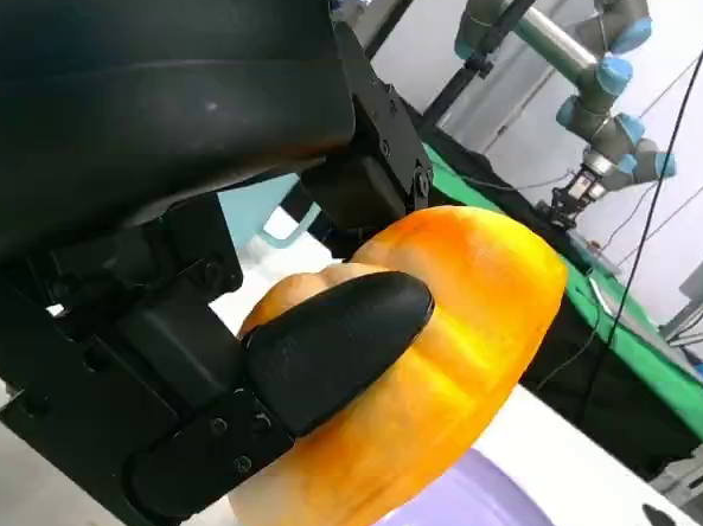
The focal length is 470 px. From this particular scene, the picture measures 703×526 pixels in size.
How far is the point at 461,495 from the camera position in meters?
0.288

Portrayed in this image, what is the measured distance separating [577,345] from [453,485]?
0.548 meters

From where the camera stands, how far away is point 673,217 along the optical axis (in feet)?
5.805

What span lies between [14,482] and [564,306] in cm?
73.6

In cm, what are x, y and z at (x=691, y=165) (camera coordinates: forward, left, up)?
(171.6, -128.3, 37.1)

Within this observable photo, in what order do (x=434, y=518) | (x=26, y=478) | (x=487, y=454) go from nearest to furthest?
1. (x=26, y=478)
2. (x=434, y=518)
3. (x=487, y=454)

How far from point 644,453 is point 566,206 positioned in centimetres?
60.2

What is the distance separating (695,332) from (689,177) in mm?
754

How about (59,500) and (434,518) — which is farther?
(434,518)

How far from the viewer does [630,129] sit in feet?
3.530

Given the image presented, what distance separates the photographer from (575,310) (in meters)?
0.740

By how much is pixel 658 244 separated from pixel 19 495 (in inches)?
83.44

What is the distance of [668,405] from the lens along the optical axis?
74.5cm

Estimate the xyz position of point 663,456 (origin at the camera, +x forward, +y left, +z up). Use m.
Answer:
(0.770, -0.532, -0.332)

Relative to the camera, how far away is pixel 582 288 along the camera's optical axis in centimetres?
79.7

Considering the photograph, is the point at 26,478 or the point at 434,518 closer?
the point at 26,478

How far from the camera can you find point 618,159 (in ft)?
3.598

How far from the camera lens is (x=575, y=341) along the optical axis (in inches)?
29.33

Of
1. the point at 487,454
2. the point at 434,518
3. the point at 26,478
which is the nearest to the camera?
the point at 26,478

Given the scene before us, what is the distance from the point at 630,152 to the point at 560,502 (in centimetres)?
99.1

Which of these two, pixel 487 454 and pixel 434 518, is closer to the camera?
pixel 434 518

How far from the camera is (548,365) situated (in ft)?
2.506

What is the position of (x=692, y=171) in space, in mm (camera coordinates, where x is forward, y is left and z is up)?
(1721, -1292, 349)
